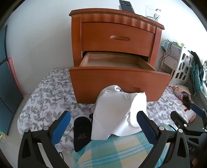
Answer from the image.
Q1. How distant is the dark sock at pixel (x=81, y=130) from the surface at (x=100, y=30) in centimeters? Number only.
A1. 45.2

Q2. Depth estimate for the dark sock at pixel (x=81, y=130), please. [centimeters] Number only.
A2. 29.8

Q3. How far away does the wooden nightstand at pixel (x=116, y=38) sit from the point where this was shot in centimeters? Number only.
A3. 31.6

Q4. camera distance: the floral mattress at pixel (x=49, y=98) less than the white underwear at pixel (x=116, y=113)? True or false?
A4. false

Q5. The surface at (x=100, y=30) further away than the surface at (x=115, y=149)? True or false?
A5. true

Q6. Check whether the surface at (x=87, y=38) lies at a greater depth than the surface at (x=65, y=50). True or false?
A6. false

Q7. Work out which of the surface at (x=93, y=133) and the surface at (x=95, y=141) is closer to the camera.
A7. surface at (x=95, y=141)

